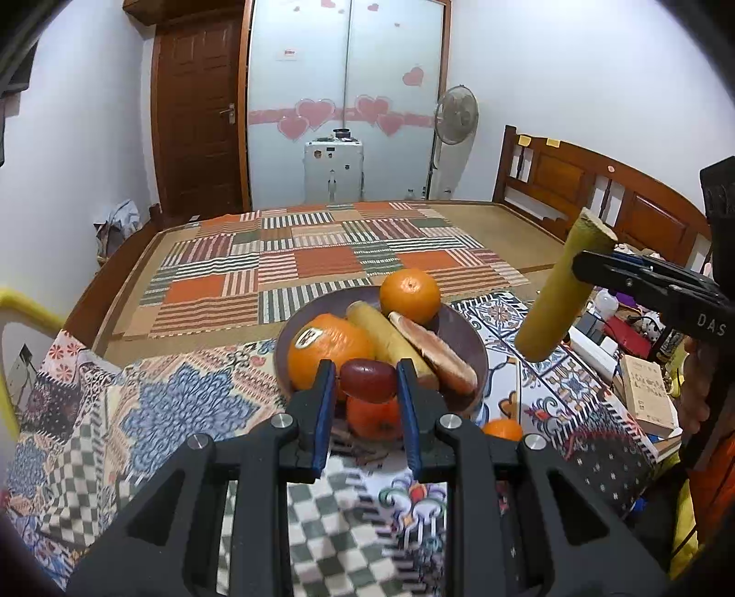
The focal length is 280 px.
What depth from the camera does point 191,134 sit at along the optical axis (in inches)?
72.13

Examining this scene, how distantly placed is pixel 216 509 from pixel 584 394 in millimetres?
330

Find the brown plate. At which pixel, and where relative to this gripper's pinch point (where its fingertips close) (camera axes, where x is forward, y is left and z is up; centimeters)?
(464,322), offset (15.5, -10.2, 0.7)

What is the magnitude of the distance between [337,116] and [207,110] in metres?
1.221

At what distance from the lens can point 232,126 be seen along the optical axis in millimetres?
1940

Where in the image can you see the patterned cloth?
(138, 413)

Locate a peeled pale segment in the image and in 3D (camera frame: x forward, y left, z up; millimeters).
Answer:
[437,354], at (220, -55, -47)

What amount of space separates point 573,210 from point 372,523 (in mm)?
1506

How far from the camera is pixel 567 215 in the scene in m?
1.135

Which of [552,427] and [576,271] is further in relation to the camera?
[552,427]

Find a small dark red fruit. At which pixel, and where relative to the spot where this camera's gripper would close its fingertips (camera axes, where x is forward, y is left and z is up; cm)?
[368,379], offset (-1.8, 0.0, 0.1)

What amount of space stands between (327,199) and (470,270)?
1181 millimetres

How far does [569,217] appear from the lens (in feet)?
3.691

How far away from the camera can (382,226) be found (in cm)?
107.2

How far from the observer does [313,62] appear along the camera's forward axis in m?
1.431

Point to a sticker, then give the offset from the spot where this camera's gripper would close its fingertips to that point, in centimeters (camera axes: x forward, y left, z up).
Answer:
(309, 337), offset (6.8, 4.2, 0.5)

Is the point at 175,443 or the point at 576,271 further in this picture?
the point at 175,443

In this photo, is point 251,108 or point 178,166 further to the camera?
point 178,166

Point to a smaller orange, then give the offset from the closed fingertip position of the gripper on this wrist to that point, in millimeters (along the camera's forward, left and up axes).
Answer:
(410, 296), offset (143, -41, 34)

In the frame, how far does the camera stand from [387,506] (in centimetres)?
15.3

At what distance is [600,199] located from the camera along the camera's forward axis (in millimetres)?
947

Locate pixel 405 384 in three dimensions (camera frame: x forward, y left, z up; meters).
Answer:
(0.100, -0.014, -0.033)

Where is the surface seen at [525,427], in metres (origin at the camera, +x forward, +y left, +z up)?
(0.204, -0.140, -0.117)
